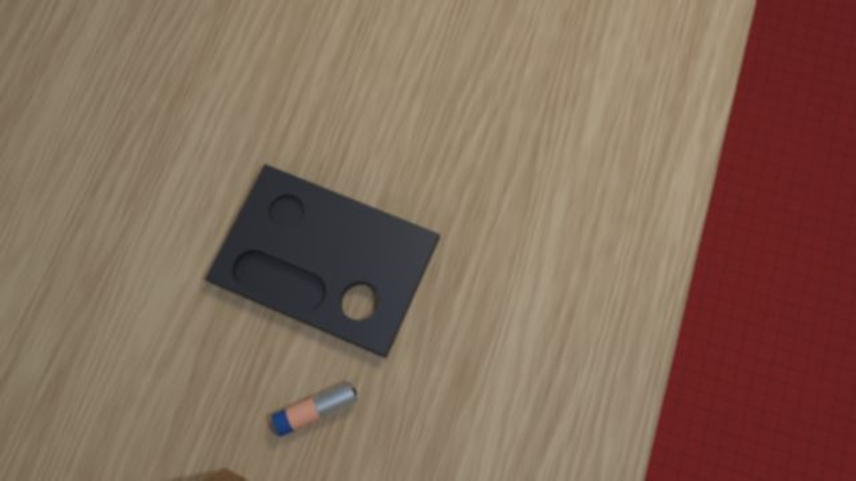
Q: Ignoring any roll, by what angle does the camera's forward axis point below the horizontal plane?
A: 74°
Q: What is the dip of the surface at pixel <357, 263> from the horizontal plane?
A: 0°
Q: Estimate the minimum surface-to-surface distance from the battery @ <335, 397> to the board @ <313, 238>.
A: 2.2 cm
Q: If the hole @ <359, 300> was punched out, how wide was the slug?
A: 2.4 cm
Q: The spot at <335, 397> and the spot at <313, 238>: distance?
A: 10.0 cm
